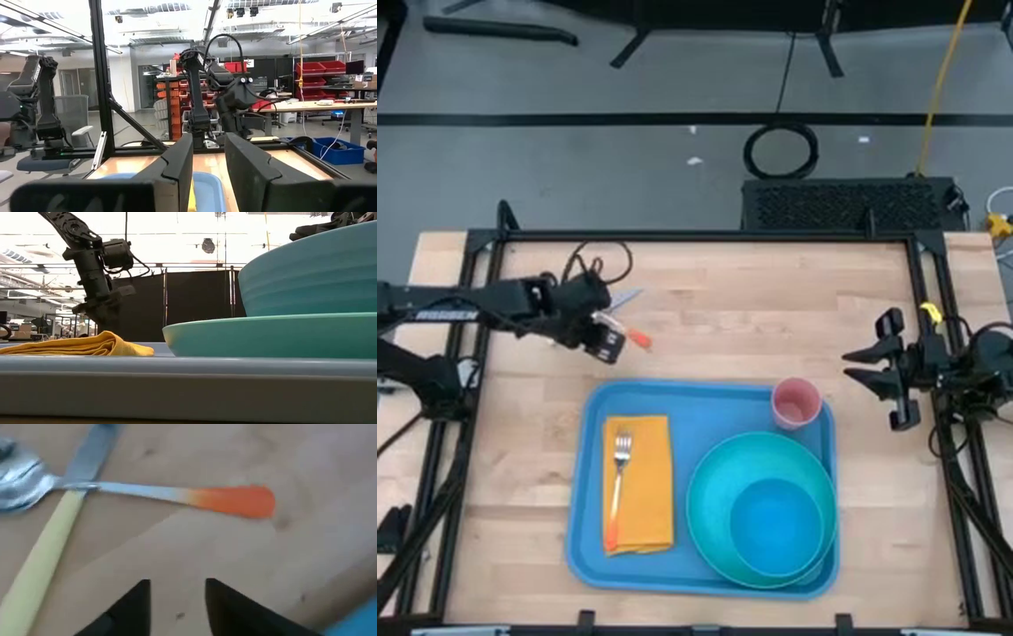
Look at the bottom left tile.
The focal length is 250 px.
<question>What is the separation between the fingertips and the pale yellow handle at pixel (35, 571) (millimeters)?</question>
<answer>86mm</answer>
